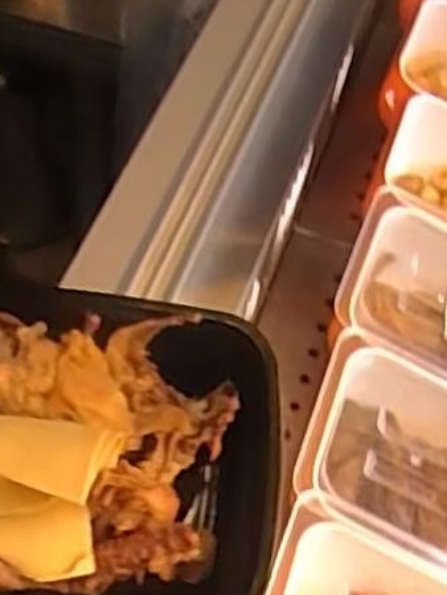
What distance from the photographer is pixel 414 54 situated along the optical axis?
1112 mm

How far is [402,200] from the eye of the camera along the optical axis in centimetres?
87.2

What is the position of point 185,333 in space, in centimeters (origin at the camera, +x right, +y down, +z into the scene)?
(-1.6, 1.6, 39.4)

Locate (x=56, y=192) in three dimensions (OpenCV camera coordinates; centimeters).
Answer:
(-25.8, -16.2, 139.7)

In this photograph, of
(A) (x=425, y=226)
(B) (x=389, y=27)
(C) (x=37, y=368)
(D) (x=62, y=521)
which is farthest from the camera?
(B) (x=389, y=27)

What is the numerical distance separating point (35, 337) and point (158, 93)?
0.625 meters

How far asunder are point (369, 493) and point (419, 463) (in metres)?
0.049

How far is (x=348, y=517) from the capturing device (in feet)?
2.194

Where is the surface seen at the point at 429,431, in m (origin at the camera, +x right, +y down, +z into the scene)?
(0.169, 0.111, 0.775)

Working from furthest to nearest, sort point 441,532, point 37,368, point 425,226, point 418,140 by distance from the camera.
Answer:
point 418,140
point 425,226
point 441,532
point 37,368

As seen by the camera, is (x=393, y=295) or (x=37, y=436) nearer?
(x=37, y=436)

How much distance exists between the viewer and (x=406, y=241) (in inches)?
33.93

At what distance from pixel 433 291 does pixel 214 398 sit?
48.2 cm

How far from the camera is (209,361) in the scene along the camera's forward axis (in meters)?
0.400

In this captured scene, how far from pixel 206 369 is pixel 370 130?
926mm

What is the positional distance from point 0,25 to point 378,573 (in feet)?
2.481

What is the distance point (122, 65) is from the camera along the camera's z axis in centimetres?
101.2

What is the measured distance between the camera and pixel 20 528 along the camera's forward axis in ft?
1.109

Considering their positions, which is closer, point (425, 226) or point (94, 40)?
point (425, 226)

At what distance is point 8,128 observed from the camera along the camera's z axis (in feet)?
4.464

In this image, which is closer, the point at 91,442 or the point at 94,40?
the point at 91,442

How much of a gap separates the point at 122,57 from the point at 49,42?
0.104 m

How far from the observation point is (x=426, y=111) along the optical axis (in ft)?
3.146
